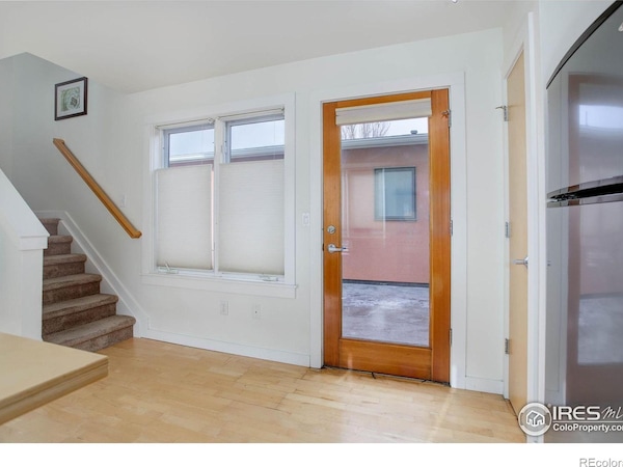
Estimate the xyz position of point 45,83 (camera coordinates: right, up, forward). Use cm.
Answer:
(-308, 174, 366)

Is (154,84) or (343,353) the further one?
(154,84)

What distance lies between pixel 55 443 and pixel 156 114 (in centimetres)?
266

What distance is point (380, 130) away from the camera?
232 cm

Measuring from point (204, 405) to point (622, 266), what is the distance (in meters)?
2.07

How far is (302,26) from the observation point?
2.05 m

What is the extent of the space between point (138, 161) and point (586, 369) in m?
3.56

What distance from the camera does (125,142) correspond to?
321cm

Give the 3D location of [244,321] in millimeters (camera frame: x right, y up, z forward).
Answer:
(-578, -760, 2718)

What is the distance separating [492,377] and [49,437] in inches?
101

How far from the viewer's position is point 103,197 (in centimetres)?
322

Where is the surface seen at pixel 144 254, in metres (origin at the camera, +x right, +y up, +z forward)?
(-1.66, -0.21, 3.13)

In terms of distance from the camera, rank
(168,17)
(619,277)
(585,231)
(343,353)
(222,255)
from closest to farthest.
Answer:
(619,277)
(585,231)
(168,17)
(343,353)
(222,255)

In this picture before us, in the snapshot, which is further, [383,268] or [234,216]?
[234,216]

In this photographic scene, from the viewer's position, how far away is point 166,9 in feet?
6.25

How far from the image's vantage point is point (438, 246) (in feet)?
7.12

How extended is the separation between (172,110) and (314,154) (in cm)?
155

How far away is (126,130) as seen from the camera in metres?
3.20

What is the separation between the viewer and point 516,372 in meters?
1.79

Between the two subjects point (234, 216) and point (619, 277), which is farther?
point (234, 216)

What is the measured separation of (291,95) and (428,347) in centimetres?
217

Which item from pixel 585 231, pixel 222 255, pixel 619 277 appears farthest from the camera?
pixel 222 255

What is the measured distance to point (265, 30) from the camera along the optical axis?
210 cm
